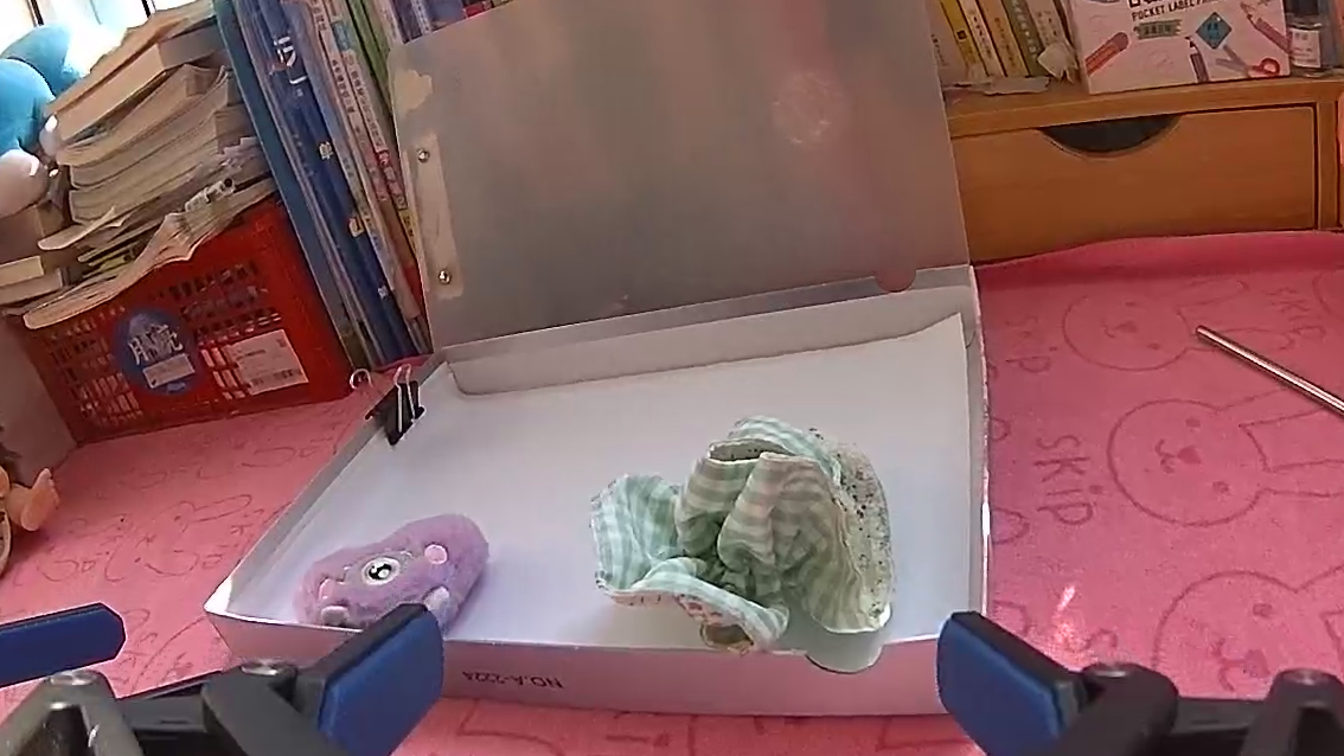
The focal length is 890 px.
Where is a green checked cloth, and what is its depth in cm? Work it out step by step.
Location: (776, 526)
Endpoints: (730, 433), (753, 646)
Apparent size = √((753 - 730)² + (646 - 433)²) = 214 px
Physical size ≈ 6.0 cm
Distance from the camera = focal length · physical size / apparent size = 890 · 6.0 / 214 = 25.0 cm
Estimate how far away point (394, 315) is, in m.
0.56
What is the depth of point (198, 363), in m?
0.60
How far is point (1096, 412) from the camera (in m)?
0.33
